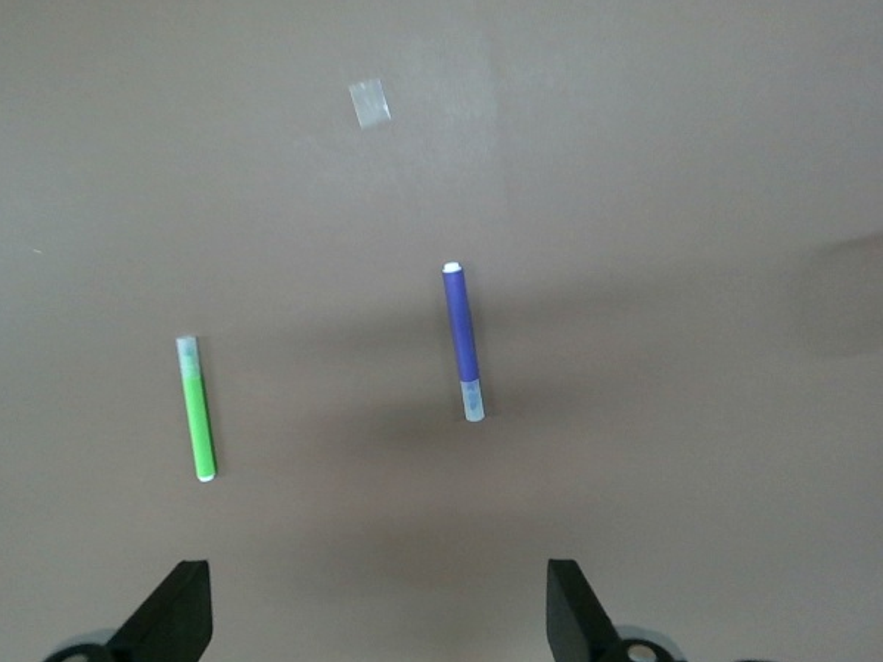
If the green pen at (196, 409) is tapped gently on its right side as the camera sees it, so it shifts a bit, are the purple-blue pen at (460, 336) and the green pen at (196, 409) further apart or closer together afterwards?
Further apart.
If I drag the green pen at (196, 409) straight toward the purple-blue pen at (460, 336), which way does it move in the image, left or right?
Right.
